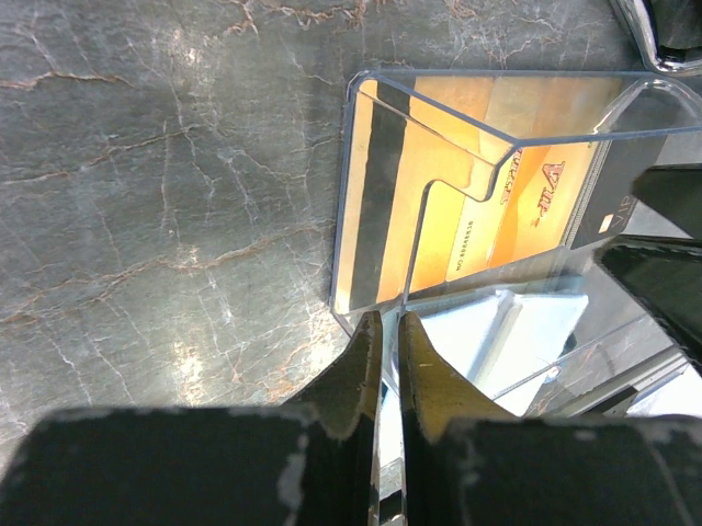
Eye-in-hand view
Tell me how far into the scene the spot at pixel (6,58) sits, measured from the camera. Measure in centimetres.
9.9

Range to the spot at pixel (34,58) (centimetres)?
10.1

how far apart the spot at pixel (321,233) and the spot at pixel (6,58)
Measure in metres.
0.091

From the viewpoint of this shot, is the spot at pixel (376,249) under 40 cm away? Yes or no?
Yes.

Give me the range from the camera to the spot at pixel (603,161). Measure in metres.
0.225

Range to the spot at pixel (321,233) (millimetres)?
164

